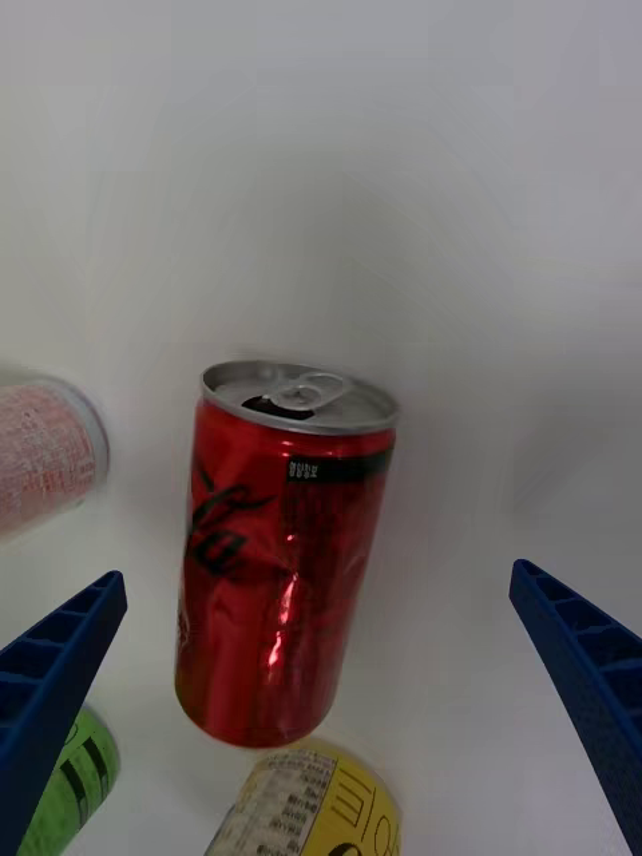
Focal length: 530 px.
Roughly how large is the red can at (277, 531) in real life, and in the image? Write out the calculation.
True span ≈ 11.1 cm
Edge pixels: (242, 746), (306, 365)
Apparent span = sqrt((306 - 242)^2 + (746 - 365)^2) = 386 px
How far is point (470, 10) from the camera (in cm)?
12.5
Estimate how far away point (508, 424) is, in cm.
14.7
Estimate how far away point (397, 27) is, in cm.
13.1
